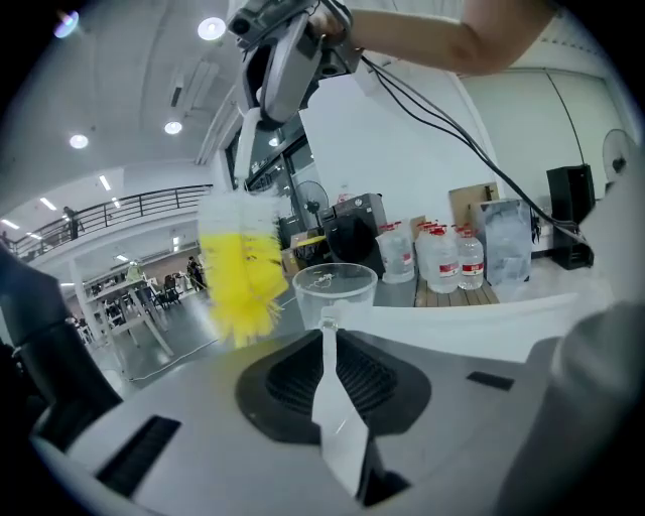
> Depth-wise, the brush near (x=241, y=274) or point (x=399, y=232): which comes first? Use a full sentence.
Looking at the brush near (x=241, y=274) and point (x=399, y=232), the camera sits closer to the brush near (x=241, y=274).
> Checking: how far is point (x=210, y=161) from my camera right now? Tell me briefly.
Point (x=210, y=161) appears at a camera distance of 433.1 centimeters.
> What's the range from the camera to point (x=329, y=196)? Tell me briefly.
The camera sees point (x=329, y=196) at a depth of 237.4 centimeters.
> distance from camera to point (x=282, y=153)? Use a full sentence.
The estimated depth of point (x=282, y=153) from the camera is 288.5 centimeters.
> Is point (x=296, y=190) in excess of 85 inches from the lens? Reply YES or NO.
YES
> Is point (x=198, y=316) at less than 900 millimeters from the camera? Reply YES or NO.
NO
